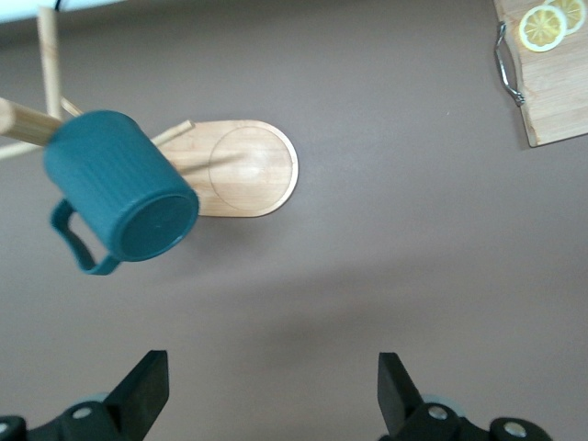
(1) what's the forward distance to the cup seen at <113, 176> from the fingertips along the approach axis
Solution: 89 mm.
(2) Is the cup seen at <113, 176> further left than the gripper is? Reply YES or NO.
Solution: YES.
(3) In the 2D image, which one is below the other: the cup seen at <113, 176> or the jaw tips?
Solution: The jaw tips.
